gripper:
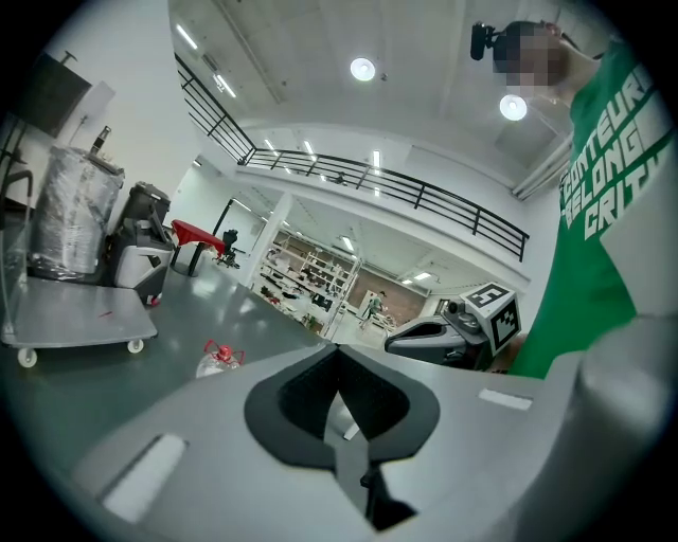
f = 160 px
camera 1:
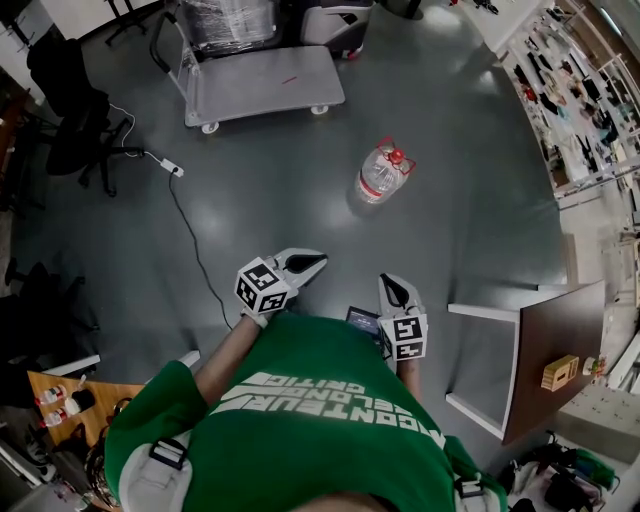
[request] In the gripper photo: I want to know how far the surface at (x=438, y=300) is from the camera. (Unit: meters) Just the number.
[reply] 6.29
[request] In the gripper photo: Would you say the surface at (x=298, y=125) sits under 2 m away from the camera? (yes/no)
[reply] No.
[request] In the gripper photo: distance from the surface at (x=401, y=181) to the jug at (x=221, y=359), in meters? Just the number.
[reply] 3.93
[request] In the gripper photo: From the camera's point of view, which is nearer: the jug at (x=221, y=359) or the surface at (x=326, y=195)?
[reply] jug at (x=221, y=359)
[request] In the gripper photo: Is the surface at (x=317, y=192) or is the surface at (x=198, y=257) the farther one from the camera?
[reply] surface at (x=317, y=192)
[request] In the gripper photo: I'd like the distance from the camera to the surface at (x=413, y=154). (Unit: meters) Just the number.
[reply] 3.23
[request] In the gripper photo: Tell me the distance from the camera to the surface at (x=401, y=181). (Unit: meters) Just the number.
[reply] 3.08
